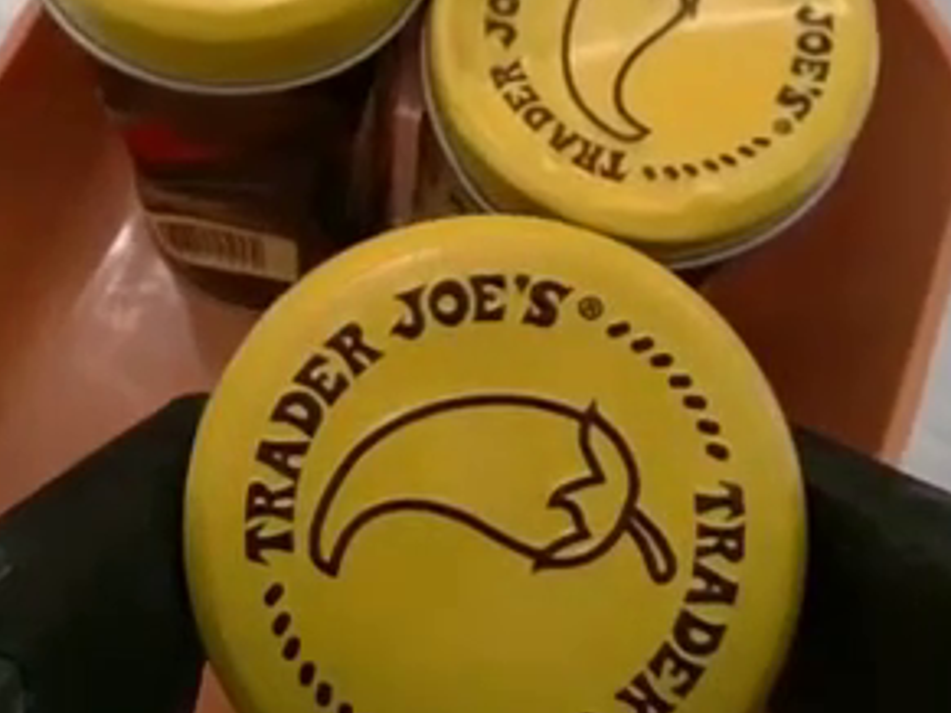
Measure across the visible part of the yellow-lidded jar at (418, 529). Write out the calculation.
Real span ≈ 4.6 cm
Edges: (184, 529), (805, 529)
Apparent span = 805 − 184 = 621 px
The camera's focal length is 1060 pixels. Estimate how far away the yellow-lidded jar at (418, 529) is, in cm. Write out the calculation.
Distance from the camera = focal length × real span ÷ apparent span = 1060 × 4.6 ÷ 621 = 7.9 cm
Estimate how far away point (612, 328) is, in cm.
8.0
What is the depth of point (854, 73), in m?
0.11
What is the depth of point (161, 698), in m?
0.09
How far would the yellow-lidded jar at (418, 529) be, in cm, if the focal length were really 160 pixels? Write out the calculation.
Distance from the camera = focal length × real span ÷ apparent span = 160 × 4.6 ÷ 621 = 1.2 cm
